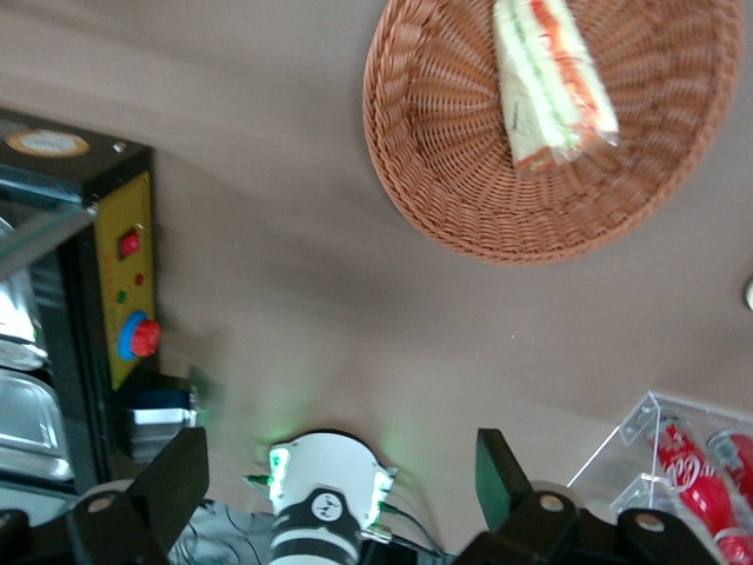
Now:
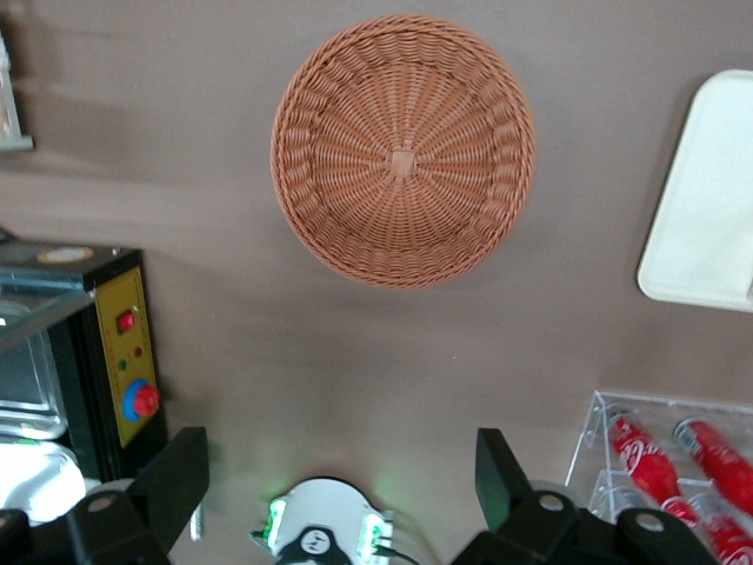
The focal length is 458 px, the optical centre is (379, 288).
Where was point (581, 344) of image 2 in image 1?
[655, 345]
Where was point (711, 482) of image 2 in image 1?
[743, 497]
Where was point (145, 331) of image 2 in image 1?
[148, 253]
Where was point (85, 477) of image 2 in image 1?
[66, 417]
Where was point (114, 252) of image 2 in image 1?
[117, 149]
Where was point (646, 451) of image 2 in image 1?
[703, 472]
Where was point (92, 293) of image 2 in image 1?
[91, 210]
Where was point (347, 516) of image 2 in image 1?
[358, 477]
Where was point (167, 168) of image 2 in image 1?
[202, 41]
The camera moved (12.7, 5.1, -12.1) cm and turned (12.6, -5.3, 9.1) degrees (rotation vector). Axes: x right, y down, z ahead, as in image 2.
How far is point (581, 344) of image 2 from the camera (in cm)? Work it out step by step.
Same point in image 1: (655, 345)
Lens distortion: small
With the camera's turn undone = (655, 345) rotated by (-12.6, 5.3, -9.1) degrees = (745, 405)
Shift in x = 745 - 581 = 164 px
Pixels from centre = 745 - 379 = 366 px
Depth = (focal length * move right - pixels from centre * move ahead) / shift = (458 * 12.7 - 366 * (-12.1)) / 164 = (5816.6 - (-4428.6)) / 164 = 10245.2 / 164 = 62.5 cm
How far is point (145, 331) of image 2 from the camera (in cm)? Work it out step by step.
Same point in image 1: (148, 253)
Lens distortion: small
With the camera's turn undone = (148, 253) rotated by (-12.6, 5.3, -9.1) degrees = (201, 386)
Shift in x = 201 - 145 = 56 px
Pixels from centre = 201 - 379 = -178 px
Depth = (focal length * move right - pixels from centre * move ahead) / shift = (458 * 12.7 - (-178) * (-12.1)) / 56 = (5816.6 - 2153.8) / 56 = 3662.8 / 56 = 65.4 cm
